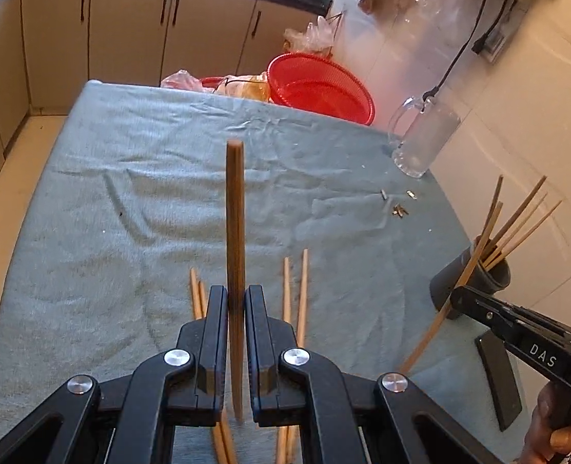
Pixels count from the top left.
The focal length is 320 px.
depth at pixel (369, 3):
34.2 in.
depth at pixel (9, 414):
5.8 in.
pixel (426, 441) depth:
2.2 in.
